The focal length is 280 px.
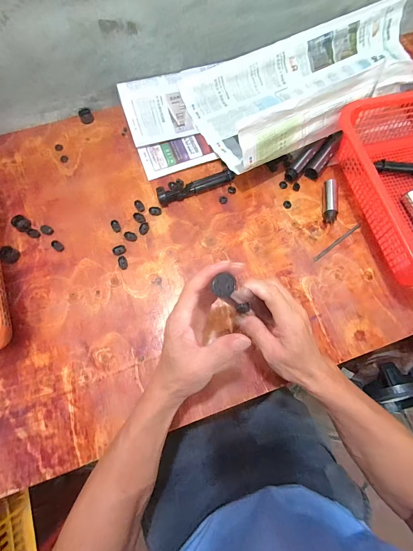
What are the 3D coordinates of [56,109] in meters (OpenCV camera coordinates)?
(-0.287, -0.317, 0.531)

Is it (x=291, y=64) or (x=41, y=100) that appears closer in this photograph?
(x=41, y=100)

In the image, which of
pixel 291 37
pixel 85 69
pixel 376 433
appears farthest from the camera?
pixel 291 37

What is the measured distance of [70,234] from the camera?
1.573 feet

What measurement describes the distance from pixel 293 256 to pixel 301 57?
0.434m

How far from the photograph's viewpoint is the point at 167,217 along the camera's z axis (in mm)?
491

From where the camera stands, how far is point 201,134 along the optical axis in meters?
0.539

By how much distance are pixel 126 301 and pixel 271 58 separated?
1.833ft

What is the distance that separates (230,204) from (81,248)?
26.9 cm

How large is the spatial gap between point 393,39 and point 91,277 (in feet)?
2.666

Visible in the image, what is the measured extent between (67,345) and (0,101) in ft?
1.436

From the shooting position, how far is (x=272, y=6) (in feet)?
1.631

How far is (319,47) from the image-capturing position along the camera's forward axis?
0.575 metres

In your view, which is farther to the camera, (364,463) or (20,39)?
(20,39)

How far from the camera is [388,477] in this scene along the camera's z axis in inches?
13.09

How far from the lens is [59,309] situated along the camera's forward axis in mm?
440

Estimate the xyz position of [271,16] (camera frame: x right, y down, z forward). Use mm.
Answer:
(120, -478, 512)

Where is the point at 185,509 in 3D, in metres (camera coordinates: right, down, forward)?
(-0.032, 0.352, 0.417)

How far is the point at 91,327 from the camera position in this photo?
43.1 cm

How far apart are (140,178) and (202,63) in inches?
10.36

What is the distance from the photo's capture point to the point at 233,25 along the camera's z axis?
50.0 centimetres

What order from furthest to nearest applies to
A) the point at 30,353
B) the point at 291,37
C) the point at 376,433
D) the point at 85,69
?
the point at 291,37 → the point at 85,69 → the point at 30,353 → the point at 376,433

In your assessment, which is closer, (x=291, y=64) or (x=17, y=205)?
(x=17, y=205)
